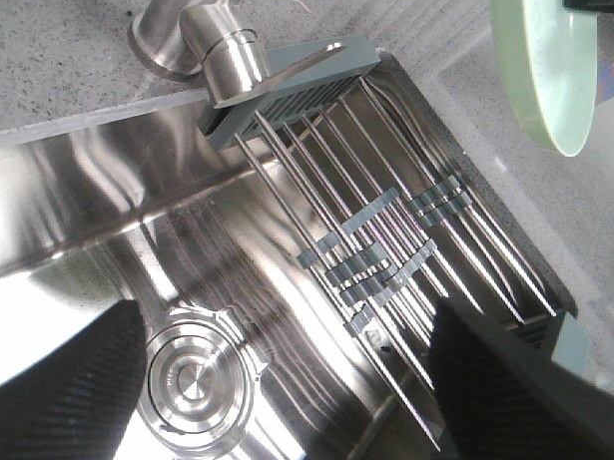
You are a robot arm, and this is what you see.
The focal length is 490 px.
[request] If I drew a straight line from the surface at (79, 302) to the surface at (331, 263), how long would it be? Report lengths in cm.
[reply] ~21.9 cm
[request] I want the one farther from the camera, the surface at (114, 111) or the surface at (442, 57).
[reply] the surface at (442, 57)
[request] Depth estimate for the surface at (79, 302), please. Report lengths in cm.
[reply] ~41.8 cm
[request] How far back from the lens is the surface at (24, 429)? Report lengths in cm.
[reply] ~6.4 cm
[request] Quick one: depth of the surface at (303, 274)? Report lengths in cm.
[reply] ~59.1 cm
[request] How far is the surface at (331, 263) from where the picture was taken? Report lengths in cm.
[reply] ~42.5 cm
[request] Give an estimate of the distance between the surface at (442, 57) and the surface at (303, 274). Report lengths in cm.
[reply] ~36.0 cm
